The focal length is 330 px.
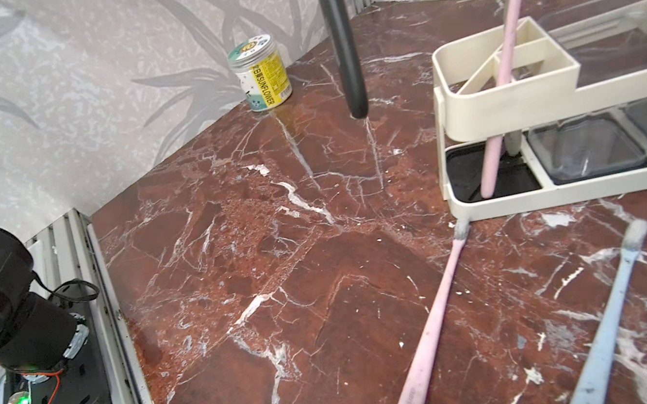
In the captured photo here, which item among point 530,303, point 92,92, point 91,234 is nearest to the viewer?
point 530,303

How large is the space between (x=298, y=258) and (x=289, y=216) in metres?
0.063

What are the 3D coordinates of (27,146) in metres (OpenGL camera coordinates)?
(-0.472, 0.080, -0.514)

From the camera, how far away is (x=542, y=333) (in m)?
0.216

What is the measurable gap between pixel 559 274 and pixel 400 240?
0.120 meters

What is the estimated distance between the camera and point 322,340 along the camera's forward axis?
25.9cm

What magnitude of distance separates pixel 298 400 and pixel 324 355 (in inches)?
1.44

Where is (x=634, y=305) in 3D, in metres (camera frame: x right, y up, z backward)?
(0.199, -0.063, -0.212)

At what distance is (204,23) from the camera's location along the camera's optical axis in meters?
0.623

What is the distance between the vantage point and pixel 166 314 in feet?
1.088

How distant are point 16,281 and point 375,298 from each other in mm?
313

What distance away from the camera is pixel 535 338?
0.705 feet

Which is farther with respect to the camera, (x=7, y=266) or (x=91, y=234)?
(x=91, y=234)

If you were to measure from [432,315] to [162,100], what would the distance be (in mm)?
592

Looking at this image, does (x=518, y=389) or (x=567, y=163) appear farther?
(x=567, y=163)

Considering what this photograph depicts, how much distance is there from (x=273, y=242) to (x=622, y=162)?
311 mm

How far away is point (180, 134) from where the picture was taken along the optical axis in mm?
654

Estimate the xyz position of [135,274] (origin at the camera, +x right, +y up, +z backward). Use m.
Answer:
(-0.236, -0.085, -0.395)

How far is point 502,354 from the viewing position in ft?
0.702

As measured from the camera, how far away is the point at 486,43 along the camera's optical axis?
10.76 inches

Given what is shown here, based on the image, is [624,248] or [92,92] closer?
[624,248]

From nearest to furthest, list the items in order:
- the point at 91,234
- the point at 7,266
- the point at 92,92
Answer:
the point at 7,266 < the point at 91,234 < the point at 92,92

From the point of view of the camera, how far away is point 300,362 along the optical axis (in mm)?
251
